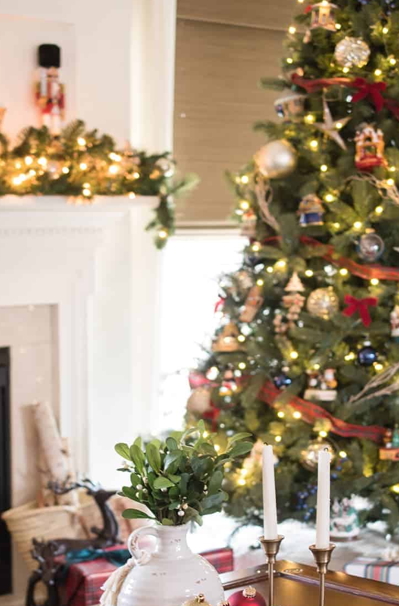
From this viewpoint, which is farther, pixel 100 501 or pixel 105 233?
pixel 105 233

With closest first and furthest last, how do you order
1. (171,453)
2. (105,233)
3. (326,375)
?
(171,453)
(326,375)
(105,233)

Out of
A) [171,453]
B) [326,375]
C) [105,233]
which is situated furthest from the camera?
[105,233]

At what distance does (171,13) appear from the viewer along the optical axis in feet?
15.1

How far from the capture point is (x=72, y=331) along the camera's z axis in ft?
13.6

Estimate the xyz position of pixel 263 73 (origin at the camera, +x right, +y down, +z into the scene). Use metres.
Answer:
(0.29, -1.06, 5.11)

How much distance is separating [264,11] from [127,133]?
1.20m

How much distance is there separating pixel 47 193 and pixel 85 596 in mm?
1404

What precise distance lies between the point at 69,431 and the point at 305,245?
45.9 inches

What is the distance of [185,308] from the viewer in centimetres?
498

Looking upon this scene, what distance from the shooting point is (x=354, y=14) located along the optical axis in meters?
3.67

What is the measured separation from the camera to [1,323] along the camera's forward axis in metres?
3.98

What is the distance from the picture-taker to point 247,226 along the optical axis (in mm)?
3913

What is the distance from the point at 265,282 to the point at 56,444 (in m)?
0.98

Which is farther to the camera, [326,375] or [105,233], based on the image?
[105,233]

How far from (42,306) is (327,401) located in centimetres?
114

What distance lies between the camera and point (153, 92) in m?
4.55

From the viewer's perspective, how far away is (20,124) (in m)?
3.99

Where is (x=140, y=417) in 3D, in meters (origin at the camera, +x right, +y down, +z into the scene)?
(-0.25, 0.49, 4.61)

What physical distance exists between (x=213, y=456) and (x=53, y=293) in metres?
2.22

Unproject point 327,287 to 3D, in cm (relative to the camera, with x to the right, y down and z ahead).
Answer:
(44, -5, 372)

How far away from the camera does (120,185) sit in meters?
4.07
